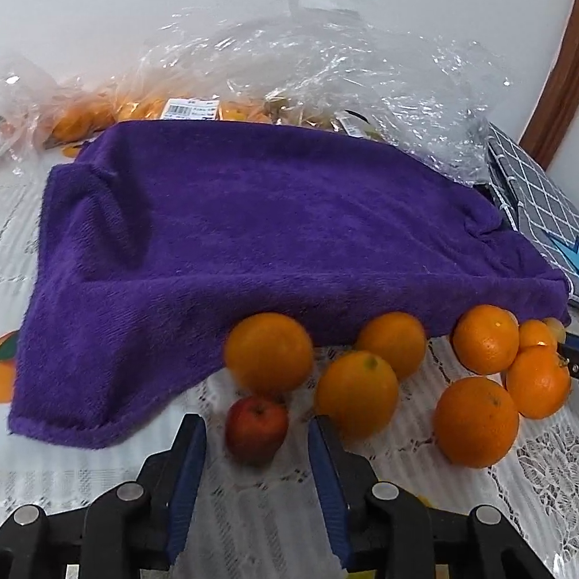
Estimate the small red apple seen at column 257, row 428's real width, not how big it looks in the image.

21 mm

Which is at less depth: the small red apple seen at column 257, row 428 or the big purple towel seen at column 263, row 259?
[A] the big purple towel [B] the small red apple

[B]

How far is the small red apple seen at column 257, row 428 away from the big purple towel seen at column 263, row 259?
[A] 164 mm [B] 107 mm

[B]

